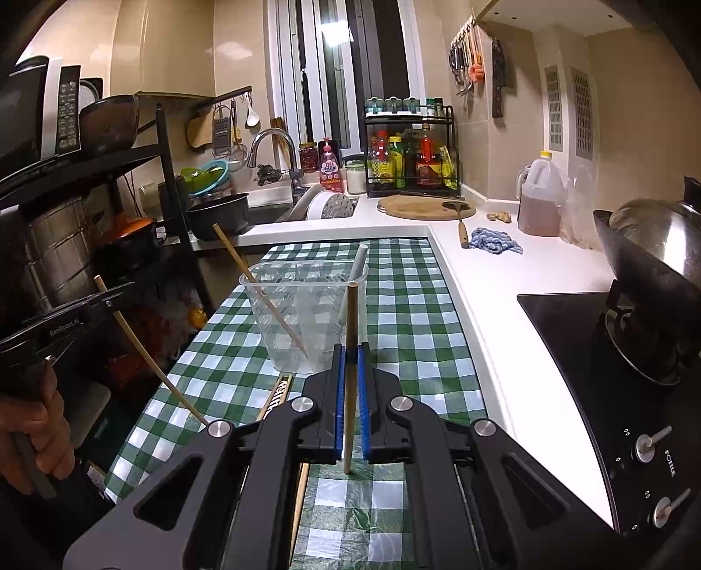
Question: Which one's nearer, the container near (302, 316) or the spot at pixel (341, 92)?
Answer: the container near (302, 316)

Question: How far does the spot at pixel (341, 92) sit from the spot at pixel (512, 241)?
Answer: about 111.9 cm

Question: Give me the range from the camera to the spot at pixel (230, 439).
Answer: about 6.2 cm

Question: What's the as-the-crow-flies distance from the spot at pixel (230, 439) to the container near (302, 316)?
Answer: about 25.8 cm

Question: Of the spot at pixel (428, 296) and the spot at pixel (455, 91), which one is farther from the camera?
Answer: the spot at pixel (455, 91)

